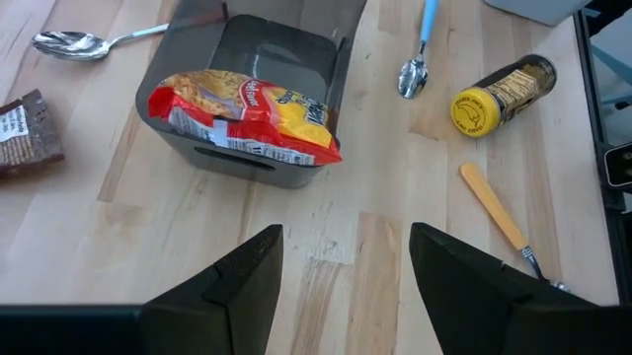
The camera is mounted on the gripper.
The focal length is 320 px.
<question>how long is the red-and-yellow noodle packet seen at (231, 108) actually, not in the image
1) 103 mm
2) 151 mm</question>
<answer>1) 103 mm</answer>
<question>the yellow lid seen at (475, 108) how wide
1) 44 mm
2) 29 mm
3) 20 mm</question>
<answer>1) 44 mm</answer>
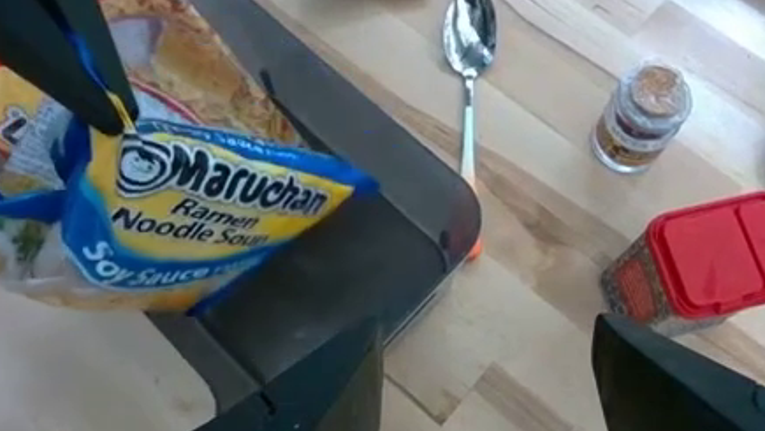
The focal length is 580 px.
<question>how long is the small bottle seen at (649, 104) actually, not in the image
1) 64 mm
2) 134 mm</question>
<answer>1) 64 mm</answer>
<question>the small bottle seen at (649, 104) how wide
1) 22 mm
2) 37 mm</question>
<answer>2) 37 mm</answer>
